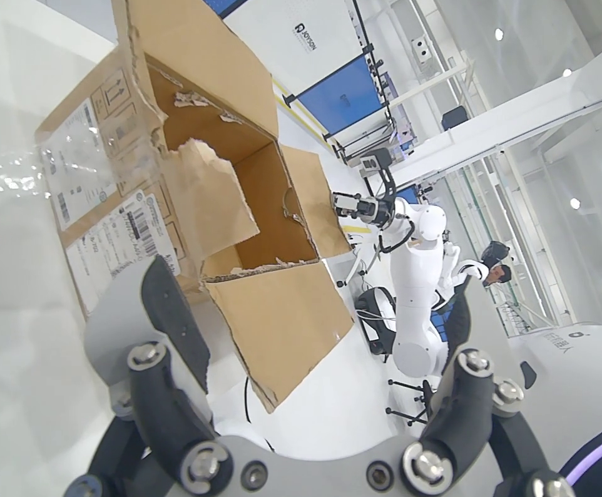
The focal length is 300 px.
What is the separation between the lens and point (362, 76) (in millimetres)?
3494

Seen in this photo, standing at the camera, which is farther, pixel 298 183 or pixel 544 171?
pixel 544 171

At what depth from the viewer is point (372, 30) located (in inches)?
217.60

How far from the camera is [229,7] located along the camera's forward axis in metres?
2.346

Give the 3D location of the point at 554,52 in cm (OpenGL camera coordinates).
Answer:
(407.0, 319.1, -444.2)

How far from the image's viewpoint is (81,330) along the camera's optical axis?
0.306m

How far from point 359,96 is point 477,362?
4.281 meters

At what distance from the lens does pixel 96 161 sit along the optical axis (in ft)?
0.964

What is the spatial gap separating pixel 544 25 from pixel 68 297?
6.929 meters

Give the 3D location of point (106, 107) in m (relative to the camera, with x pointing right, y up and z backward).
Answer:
(-0.181, 0.130, -0.286)

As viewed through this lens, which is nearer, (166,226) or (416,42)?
(166,226)

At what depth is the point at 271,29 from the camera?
2.640 meters

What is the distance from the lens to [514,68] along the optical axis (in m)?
5.111

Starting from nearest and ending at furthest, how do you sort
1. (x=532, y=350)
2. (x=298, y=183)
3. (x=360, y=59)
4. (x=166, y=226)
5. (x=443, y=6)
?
(x=166, y=226), (x=532, y=350), (x=298, y=183), (x=360, y=59), (x=443, y=6)

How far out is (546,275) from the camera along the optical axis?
18.586 feet

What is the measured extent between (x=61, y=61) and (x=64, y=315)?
347 millimetres

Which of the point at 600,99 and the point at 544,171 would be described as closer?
the point at 600,99

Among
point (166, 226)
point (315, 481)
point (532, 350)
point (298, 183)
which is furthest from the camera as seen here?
point (298, 183)

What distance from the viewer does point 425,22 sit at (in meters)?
5.527

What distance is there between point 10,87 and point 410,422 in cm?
367.5

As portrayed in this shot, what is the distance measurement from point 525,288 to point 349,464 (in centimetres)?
743.8

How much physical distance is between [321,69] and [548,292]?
6.013 metres

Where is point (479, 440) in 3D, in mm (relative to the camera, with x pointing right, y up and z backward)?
(40, -44, -61)
